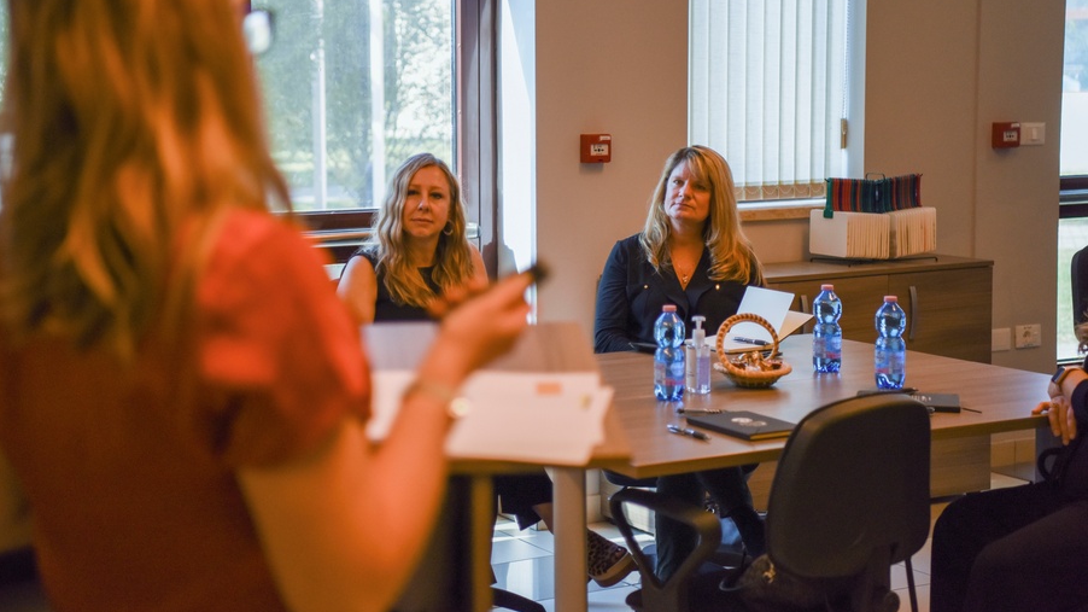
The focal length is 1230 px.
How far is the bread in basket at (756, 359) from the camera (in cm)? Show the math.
Edge pixels: (719, 364), (789, 364)
Actual span ≈ 18.3 cm
Apparent span = 789 − 719 = 70 px
Distance from the camera = focal length × actual span ÷ apparent span = 1230 × 18.3 ÷ 70 = 321.6 cm
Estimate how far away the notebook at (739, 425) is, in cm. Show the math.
Edge pixels: (688, 411), (788, 436)
Actual span ≈ 22.6 cm
Apparent span = √((788 − 688)² + (436 − 411)²) = 103 px
Distance from the camera = focal length × actual span ÷ apparent span = 1230 × 22.6 ÷ 103 = 269.9 cm
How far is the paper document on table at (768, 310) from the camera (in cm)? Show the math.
Edge pixels: (724, 348), (812, 315)
Actual span ≈ 25.3 cm
Apparent span = √((812 − 724)² + (348 − 315)²) = 94 px
Distance from the camera = focal length × actual span ÷ apparent span = 1230 × 25.3 ÷ 94 = 331.1 cm
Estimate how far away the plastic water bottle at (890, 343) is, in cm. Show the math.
Edge pixels: (891, 295), (889, 390)
Actual span ≈ 24.7 cm
Apparent span = √((891 − 889)² + (390 − 295)²) = 95 px
Distance from the camera = focal length × actual span ÷ apparent span = 1230 × 24.7 ÷ 95 = 319.8 cm
